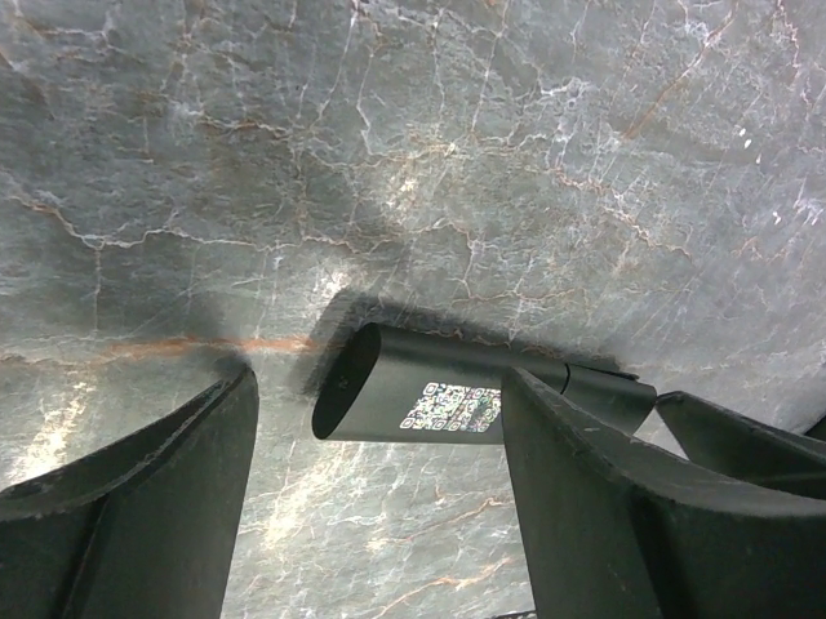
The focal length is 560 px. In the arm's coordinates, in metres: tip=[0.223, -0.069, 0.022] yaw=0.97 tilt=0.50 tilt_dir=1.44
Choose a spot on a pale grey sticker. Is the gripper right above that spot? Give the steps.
Pale grey sticker: pixel (453, 406)
Where the gripper would land: (372, 373)
Offset right in the image ≈ 0.027 m
Offset up in the image ≈ -0.025 m
Image right, in the arm's axes = (cos(yaw), sin(yaw)) = (cos(0.97), sin(0.97)) = (0.565, 0.825)
Image up, in the arm's axes = (-sin(yaw), cos(yaw)) = (-0.825, 0.565)
Move = offset right × image right + offset up × image up = 0.027 × (0.565, 0.825) + (-0.025) × (-0.825, 0.565) = (0.036, 0.008) m
New position = tip + move = (0.223, -0.069) + (0.036, 0.008) = (0.259, -0.061) m
Distance to move = √(0.036² + 0.008²) = 0.037 m
Lined up (within 0.02 m)? 0.037 ≥ 0.02, so no
